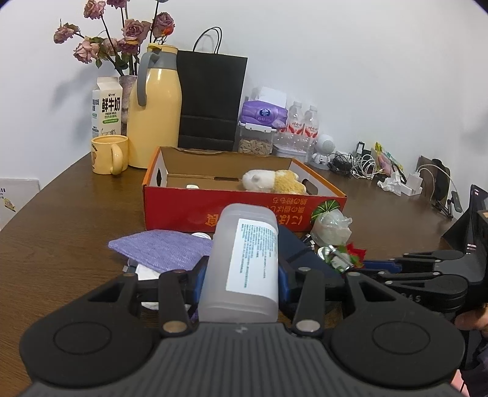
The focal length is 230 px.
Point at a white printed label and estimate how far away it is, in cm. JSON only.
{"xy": [253, 270], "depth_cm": 11.2}
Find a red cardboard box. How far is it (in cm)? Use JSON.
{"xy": [171, 207], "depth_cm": 29.3}
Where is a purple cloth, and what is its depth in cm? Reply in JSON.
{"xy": [163, 251], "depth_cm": 22.4}
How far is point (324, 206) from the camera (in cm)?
35.8
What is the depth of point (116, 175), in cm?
46.5
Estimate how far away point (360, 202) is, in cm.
56.9
